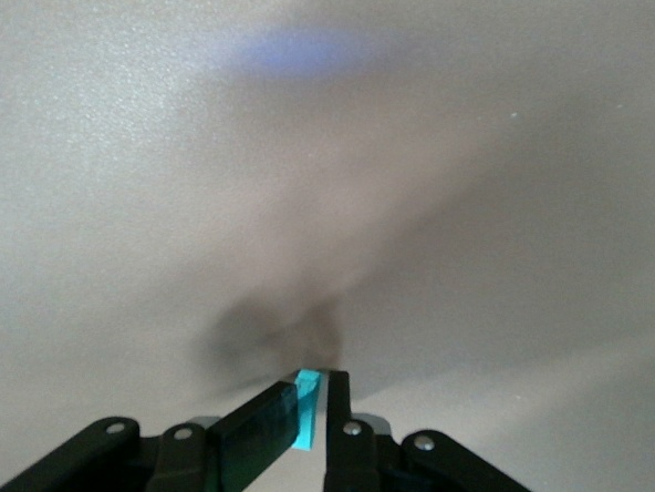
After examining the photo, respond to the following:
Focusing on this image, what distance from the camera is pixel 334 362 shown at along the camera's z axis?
16.3 centimetres

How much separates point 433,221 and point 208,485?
9.9cm

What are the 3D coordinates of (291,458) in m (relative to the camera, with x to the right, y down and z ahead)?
(-0.015, 0.089, 0.180)

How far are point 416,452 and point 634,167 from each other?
0.114 m

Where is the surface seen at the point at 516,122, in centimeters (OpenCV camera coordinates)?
(5.9, -3.9, 13.1)

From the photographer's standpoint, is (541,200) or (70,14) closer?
(70,14)

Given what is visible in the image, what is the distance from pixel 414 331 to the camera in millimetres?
158

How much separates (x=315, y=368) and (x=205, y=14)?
0.405ft

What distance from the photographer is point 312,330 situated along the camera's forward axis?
0.516 feet

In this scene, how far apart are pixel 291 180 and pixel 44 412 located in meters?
0.136

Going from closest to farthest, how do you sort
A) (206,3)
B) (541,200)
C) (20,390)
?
(206,3) < (541,200) < (20,390)

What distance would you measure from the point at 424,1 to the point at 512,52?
0.030 meters

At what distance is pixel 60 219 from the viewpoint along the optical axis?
14.1cm

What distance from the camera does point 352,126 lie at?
0.131m

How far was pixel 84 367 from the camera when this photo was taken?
0.533ft

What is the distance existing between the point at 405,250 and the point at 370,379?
2.15 inches

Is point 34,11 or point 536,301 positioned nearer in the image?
point 34,11

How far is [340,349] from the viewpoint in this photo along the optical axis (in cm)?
16.1

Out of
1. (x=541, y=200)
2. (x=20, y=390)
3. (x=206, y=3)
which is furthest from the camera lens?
(x=20, y=390)

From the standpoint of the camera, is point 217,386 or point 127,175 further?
point 217,386

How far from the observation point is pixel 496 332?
159 mm

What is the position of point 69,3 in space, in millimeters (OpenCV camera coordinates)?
(-71, -67, 119)

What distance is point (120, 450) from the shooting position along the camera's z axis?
4.17 inches
